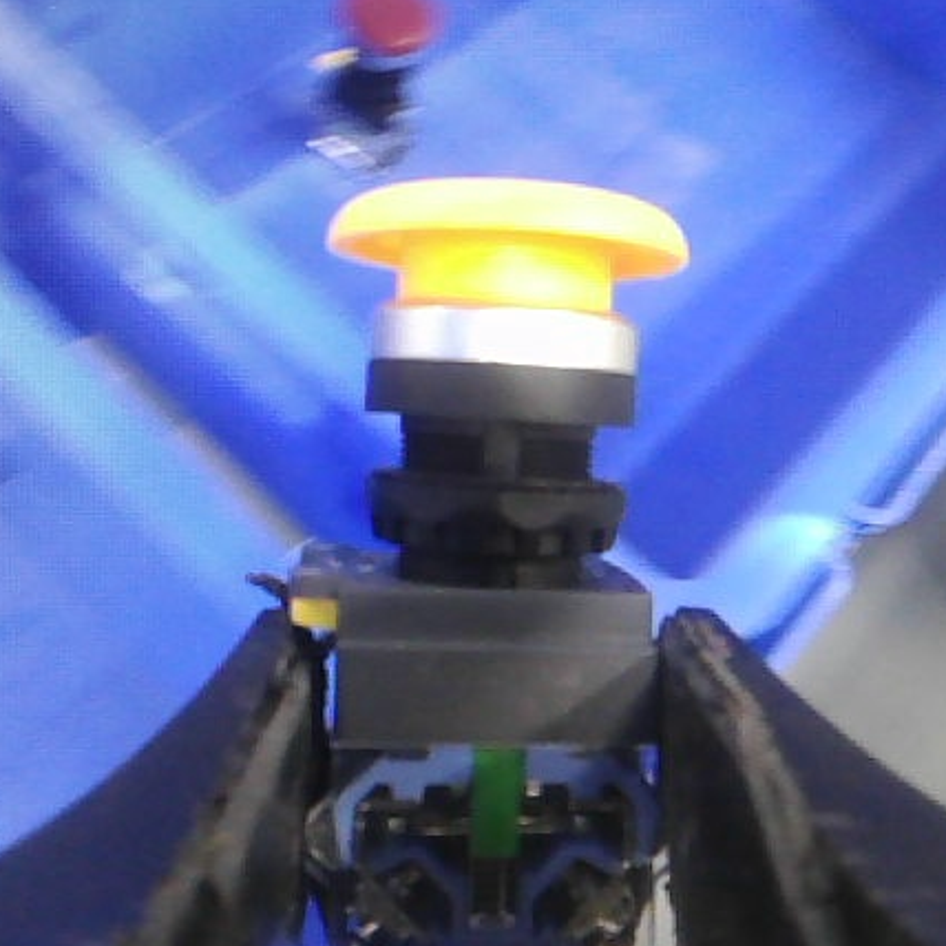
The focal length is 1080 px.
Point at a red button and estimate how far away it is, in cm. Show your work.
Pixel: (387, 12)
Edges: (341, 17), (438, 17)
Apparent size = 438 - 341 = 97 px
True size: about 3.9 cm
Depth = focal length * true size / apparent size = 1080 * 3.9 / 97 = 43.4 cm
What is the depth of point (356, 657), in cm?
10.8
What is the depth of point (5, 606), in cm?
37.6
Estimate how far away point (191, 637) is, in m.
0.309
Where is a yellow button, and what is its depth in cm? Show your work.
Pixel: (467, 242)
Edges: (330, 236), (688, 251)
Apparent size = sqrt((688 - 330)^2 + (251 - 236)^2) = 358 px
True size: about 3.8 cm
Depth = focal length * true size / apparent size = 1080 * 3.8 / 358 = 11.5 cm
